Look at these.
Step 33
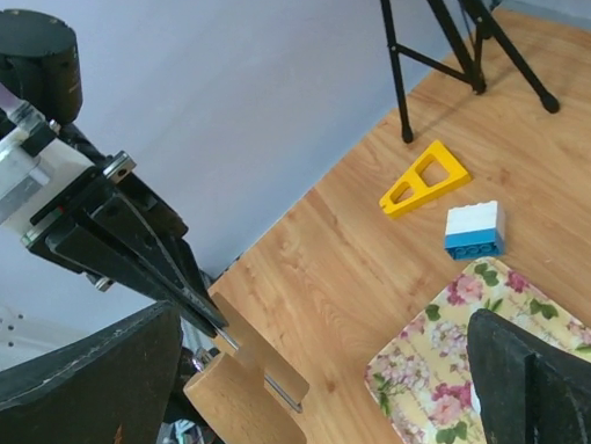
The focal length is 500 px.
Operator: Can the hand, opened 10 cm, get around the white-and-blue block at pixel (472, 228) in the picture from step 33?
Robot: Yes
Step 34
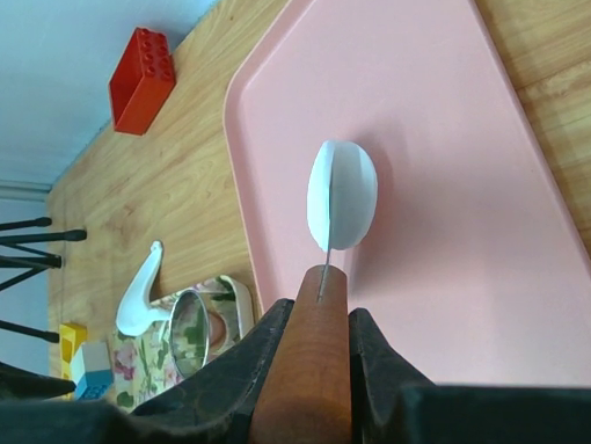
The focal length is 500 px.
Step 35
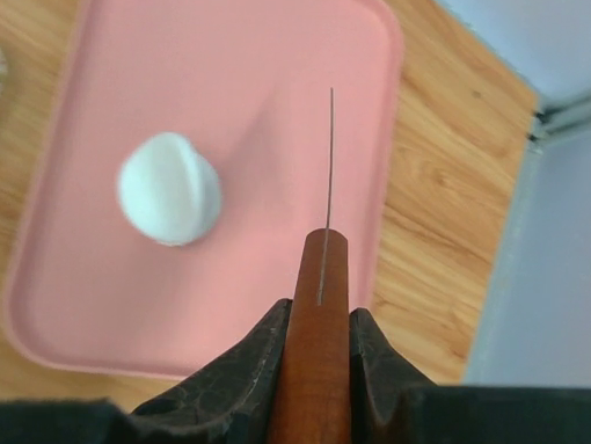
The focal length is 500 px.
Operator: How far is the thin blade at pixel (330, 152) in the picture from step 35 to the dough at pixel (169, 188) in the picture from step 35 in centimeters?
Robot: 12.1
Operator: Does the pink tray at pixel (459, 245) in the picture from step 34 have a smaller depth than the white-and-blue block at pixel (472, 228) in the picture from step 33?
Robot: Yes
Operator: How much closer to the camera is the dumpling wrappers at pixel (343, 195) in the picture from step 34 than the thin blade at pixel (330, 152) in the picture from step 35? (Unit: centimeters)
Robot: 9.9
